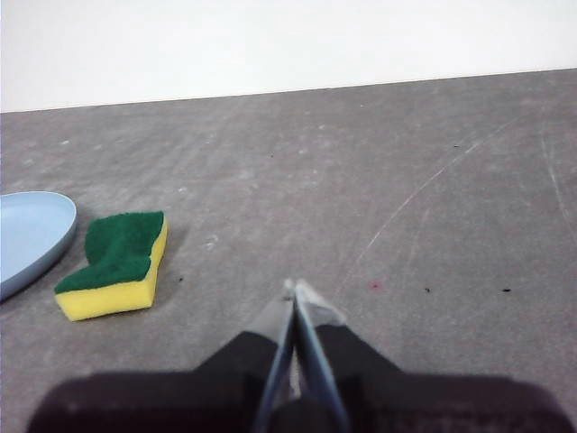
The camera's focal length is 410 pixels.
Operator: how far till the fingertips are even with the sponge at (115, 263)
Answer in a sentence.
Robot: The remaining forward travel before the fingers are even with the sponge at (115, 263) is 16.4 cm.
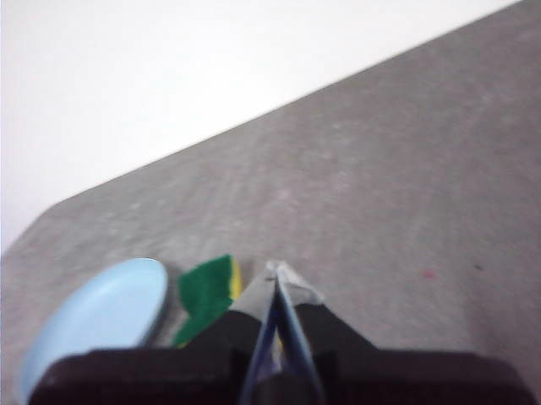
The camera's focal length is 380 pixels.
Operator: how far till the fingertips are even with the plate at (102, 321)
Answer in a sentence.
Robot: The remaining forward travel before the fingers are even with the plate at (102, 321) is 27.5 cm.
